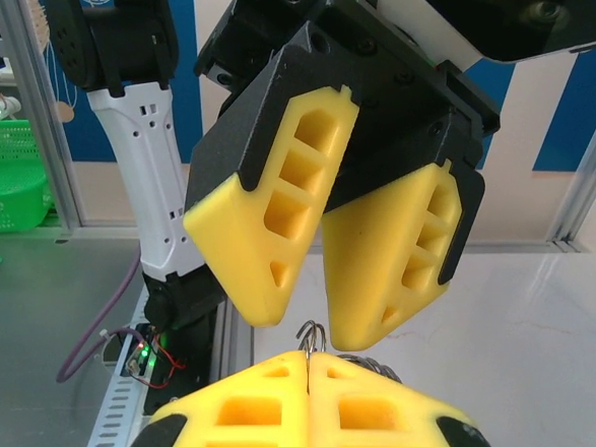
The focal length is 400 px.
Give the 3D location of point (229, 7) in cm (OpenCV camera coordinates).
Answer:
(-2.1, -6.7, 12.5)

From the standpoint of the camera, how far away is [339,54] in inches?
4.23

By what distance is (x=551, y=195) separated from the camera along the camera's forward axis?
0.836m

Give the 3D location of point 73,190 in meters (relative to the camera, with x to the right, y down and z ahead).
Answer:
(-0.406, -0.060, 0.725)

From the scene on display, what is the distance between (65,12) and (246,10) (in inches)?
10.76

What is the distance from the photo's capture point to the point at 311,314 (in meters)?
0.600

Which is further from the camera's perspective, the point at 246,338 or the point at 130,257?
the point at 130,257

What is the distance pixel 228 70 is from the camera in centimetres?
14.0

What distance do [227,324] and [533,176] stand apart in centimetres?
67.4

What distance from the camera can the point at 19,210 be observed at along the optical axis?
0.698 m

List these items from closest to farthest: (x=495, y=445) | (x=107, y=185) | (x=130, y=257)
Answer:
(x=495, y=445), (x=130, y=257), (x=107, y=185)

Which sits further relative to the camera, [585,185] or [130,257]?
[585,185]

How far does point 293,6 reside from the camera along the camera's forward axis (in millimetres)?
116

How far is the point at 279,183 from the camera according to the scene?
0.096 metres

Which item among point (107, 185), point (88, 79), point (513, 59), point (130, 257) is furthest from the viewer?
point (107, 185)

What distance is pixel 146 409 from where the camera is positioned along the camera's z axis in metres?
0.449

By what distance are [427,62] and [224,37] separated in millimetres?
65

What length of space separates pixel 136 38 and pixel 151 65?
2.6 centimetres

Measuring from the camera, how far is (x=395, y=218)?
0.126m

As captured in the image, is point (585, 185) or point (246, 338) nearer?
point (246, 338)

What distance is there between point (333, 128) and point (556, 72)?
77.5 cm

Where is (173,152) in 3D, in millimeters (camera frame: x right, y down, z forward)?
(-126, -71, 405)
